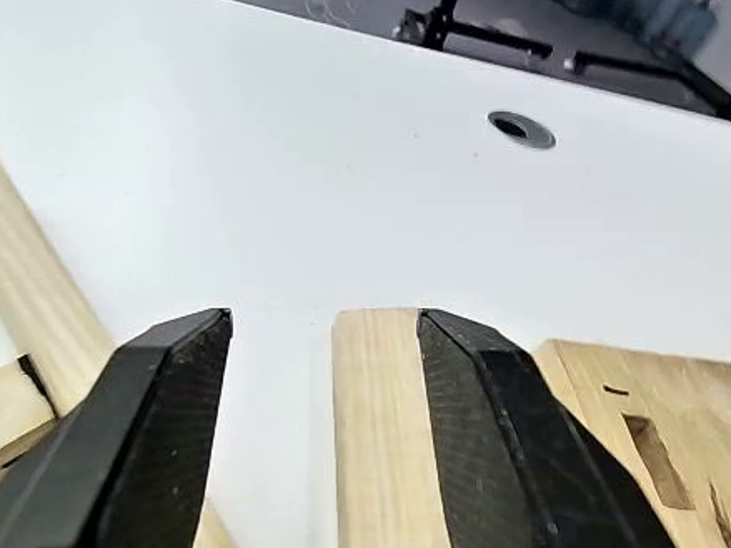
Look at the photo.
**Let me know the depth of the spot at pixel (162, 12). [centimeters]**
38.7

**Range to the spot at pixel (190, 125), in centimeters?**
29.4

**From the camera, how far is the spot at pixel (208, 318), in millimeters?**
91

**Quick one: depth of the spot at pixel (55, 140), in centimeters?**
25.2

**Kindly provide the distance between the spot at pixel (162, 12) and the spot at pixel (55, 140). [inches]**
7.5

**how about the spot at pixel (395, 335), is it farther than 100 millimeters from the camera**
yes

